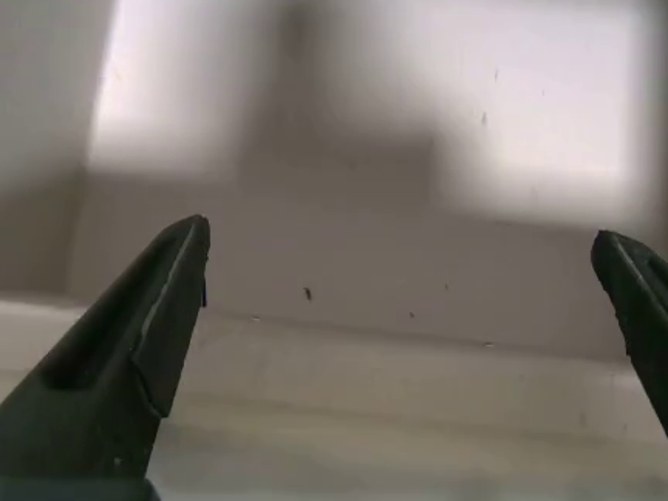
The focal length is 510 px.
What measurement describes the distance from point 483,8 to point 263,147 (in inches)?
5.92

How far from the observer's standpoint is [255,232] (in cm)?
27.4

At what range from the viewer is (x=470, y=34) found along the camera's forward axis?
286 mm

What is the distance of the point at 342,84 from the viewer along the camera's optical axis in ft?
0.921

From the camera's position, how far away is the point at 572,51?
0.282 metres

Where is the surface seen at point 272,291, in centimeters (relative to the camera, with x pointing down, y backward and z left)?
(2.2, -27.2, 3.2)

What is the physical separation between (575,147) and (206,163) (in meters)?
0.206

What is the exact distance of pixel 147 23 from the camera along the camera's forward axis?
0.968ft

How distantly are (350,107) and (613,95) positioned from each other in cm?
14.9

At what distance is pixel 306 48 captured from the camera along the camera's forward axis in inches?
11.19

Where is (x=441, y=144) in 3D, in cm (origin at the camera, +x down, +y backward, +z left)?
(-5.9, -27.7, -5.9)

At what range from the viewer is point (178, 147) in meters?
0.288

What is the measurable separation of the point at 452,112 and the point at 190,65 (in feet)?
0.491

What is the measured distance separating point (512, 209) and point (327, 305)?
11.4 cm

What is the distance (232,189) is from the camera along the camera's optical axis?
10.94 inches

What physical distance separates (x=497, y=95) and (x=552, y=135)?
3.9 cm

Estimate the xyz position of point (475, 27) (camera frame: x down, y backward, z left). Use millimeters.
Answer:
(-128, -286, -81)

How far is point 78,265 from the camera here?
0.870 ft
